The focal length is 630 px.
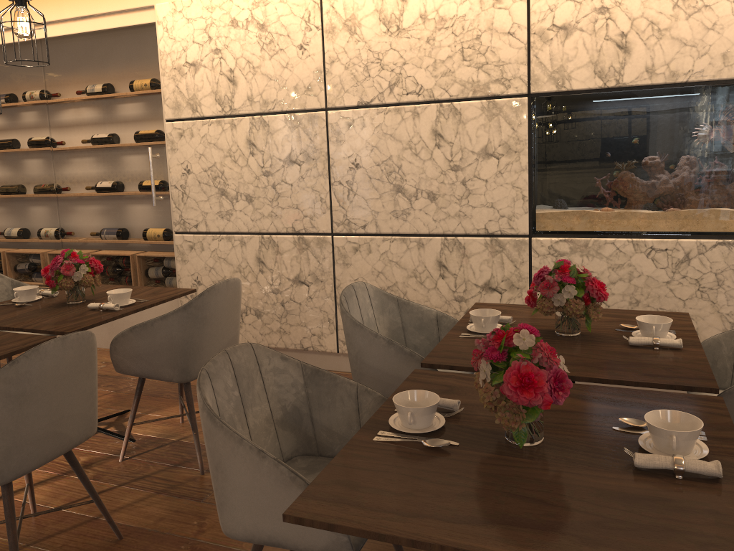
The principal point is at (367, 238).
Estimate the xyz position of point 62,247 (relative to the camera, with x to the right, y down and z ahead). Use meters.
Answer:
(-2.42, 0.07, 5.03)

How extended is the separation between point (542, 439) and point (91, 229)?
4.24 metres

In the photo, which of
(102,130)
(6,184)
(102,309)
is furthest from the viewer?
(6,184)

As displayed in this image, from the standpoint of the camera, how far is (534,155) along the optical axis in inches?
141

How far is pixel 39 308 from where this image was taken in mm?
3241

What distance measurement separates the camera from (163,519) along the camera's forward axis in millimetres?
2565

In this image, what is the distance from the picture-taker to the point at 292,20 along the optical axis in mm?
3984

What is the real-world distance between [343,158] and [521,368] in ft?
8.92

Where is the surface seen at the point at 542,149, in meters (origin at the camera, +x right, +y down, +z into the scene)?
(0.99, -0.50, 3.55)

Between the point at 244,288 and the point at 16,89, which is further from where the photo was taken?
the point at 16,89

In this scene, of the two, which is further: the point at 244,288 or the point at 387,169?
the point at 244,288

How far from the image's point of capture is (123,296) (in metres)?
3.19

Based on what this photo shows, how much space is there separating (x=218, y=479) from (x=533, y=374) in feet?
2.85

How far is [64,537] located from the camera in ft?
8.08

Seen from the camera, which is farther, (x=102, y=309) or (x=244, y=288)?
(x=244, y=288)

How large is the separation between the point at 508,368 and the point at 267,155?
9.91 feet

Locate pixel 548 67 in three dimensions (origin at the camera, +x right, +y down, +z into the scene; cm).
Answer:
(99, -94, 347)

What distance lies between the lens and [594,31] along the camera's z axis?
3.36 meters

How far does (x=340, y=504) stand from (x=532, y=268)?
8.46ft

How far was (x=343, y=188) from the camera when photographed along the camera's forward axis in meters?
4.01

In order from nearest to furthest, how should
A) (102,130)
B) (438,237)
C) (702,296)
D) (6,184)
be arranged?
(702,296)
(438,237)
(102,130)
(6,184)

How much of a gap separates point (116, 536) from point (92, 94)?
3.33 meters

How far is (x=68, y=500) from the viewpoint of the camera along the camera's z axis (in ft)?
8.98
